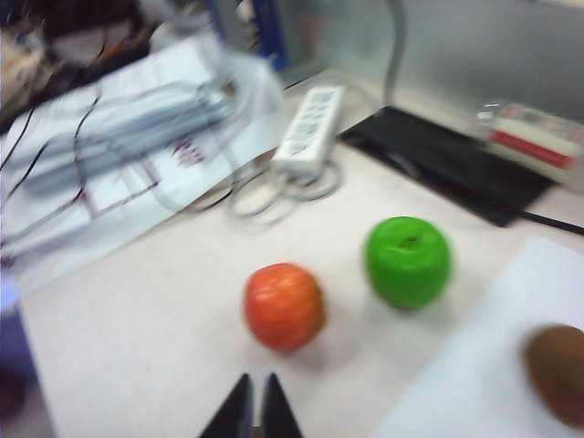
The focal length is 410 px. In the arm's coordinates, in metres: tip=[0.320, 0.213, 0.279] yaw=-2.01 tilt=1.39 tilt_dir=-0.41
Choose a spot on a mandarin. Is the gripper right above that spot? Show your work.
Mandarin: pixel (283, 306)
Spot straight below the gripper: below the image
Error right in the image ≈ -0.035 m
Error up in the image ≈ 0.153 m
Image right, in the arm's axes = (cos(yaw), sin(yaw)) = (cos(-2.01), sin(-2.01)) = (-0.425, -0.905)
Image up, in the arm's axes = (-sin(yaw), cos(yaw)) = (0.905, -0.425)
Move = error right · image right + error up · image up = -0.035 · (-0.425, -0.905) + 0.153 · (0.905, -0.425) = (0.153, -0.033) m
Goal = tip + move = (0.320, 0.213) + (0.153, -0.033) = (0.473, 0.180) m
Distance to move = √(0.153² + (-0.033)²) = 0.157 m
Lined up (within 0.02 m)? 0.157 ≥ 0.02, so no
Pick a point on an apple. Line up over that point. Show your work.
Apple: pixel (406, 260)
Spot straight below the gripper: below the image
Error right in the image ≈ 0.066 m
Error up in the image ≈ 0.186 m
Image right, in the arm's axes = (cos(yaw), sin(yaw)) = (cos(-2.01), sin(-2.01)) = (-0.425, -0.905)
Image up, in the arm's axes = (-sin(yaw), cos(yaw)) = (0.905, -0.425)
Move = error right · image right + error up · image up = 0.066 · (-0.425, -0.905) + 0.186 · (0.905, -0.425) = (0.140, -0.139) m
Goal = tip + move = (0.320, 0.213) + (0.140, -0.139) = (0.460, 0.074) m
Distance to move = √(0.140² + (-0.139)²) = 0.197 m
Lined up already (within 0.02 m)? 0.197 ≥ 0.02, so no
